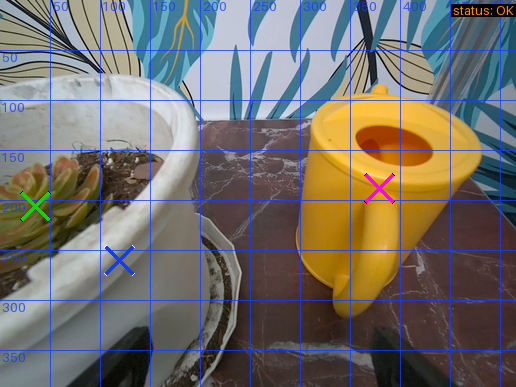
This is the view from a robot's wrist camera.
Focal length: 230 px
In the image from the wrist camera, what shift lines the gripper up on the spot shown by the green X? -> left 4.2 in, up 1.5 in
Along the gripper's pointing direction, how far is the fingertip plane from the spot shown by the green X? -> 1.4 in
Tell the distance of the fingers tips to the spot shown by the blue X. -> 2.4 in
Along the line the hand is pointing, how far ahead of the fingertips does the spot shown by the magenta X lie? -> 2.0 in
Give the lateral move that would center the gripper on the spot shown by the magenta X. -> right 2.4 in
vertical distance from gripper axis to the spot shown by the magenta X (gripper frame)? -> up 1.6 in
